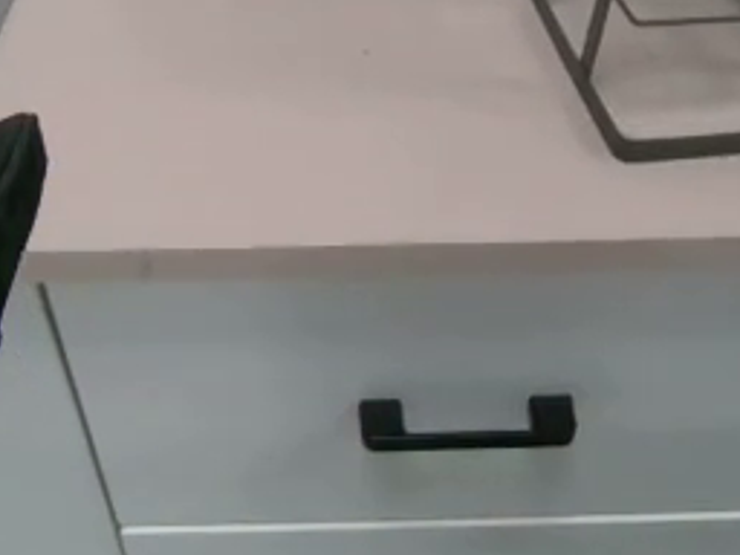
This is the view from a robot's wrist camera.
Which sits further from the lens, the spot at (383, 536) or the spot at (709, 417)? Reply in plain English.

The spot at (383, 536) is farther.

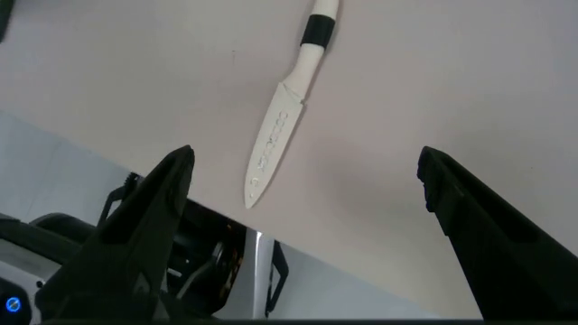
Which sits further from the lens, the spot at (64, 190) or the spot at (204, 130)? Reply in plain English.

The spot at (64, 190) is farther.

